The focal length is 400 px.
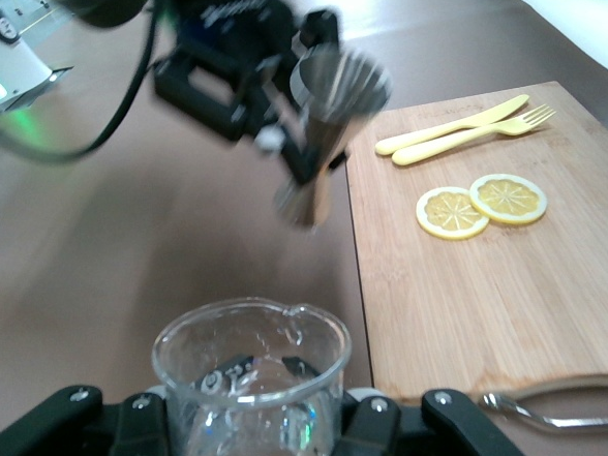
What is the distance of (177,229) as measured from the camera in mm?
421

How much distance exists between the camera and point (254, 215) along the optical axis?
410 millimetres

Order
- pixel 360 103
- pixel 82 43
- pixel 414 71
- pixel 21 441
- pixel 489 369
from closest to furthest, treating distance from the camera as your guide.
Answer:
1. pixel 21 441
2. pixel 360 103
3. pixel 489 369
4. pixel 414 71
5. pixel 82 43

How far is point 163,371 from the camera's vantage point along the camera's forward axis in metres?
0.126

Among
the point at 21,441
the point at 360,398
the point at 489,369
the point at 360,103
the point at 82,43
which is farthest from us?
the point at 82,43

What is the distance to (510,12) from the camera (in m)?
0.625

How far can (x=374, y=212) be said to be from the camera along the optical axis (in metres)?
0.350

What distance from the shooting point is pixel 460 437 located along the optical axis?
9.2 centimetres

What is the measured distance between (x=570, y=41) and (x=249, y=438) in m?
0.631

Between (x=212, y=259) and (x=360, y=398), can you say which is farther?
(x=212, y=259)

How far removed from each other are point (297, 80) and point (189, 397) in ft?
0.515

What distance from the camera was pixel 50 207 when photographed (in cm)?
50.4

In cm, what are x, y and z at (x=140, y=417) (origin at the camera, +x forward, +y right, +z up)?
(10.4, -4.3, -5.0)

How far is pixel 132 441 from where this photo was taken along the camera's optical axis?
9.3 cm

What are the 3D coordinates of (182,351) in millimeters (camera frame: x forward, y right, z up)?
(181, -55, -56)

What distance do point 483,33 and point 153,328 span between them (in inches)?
23.84

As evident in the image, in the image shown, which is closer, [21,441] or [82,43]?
[21,441]

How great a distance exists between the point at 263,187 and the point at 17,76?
71.6 cm

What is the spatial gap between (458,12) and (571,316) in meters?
0.599

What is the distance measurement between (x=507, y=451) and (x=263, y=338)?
12.4 centimetres

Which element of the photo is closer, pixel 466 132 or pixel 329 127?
pixel 329 127

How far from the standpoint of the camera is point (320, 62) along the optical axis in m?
0.206

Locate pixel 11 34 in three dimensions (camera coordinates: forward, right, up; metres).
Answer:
(0.787, -0.590, 0.391)
